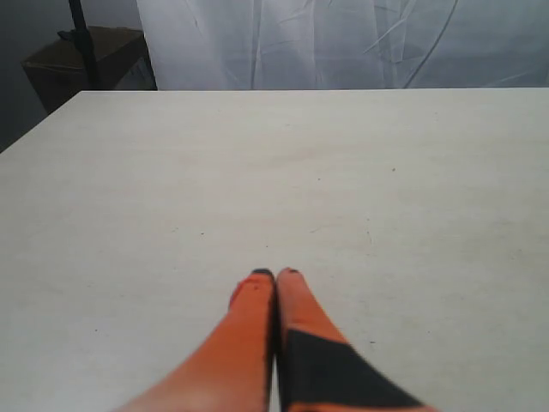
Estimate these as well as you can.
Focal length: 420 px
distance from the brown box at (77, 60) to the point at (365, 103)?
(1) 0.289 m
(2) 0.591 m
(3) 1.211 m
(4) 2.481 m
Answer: 2
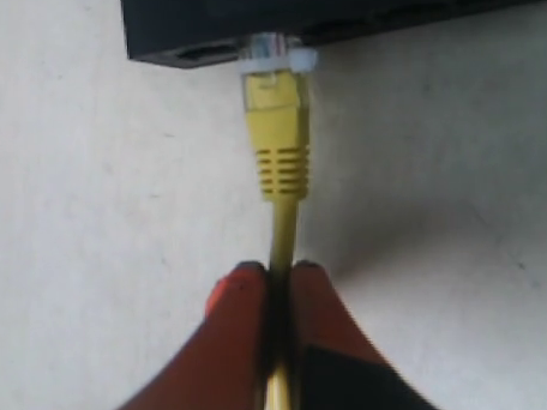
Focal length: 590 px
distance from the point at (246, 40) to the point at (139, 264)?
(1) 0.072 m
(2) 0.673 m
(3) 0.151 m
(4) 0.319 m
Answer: 1
